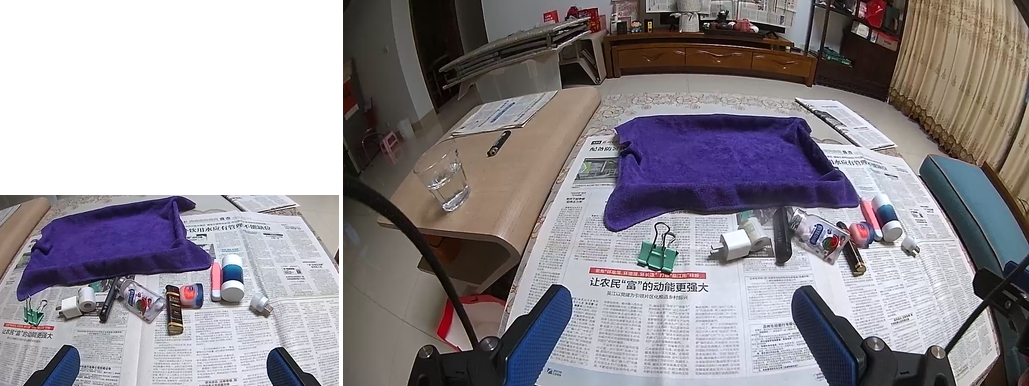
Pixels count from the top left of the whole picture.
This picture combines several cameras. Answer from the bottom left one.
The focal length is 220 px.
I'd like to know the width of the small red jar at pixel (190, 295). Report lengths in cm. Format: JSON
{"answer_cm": 3.6}

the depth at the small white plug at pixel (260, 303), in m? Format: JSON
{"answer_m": 0.310}

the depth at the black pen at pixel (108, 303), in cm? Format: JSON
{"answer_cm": 33.7}

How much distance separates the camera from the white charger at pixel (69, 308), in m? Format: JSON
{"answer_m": 0.327}

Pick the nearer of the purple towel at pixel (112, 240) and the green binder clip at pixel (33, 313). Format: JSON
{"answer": "green binder clip"}

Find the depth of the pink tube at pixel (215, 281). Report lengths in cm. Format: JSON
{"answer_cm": 35.5}

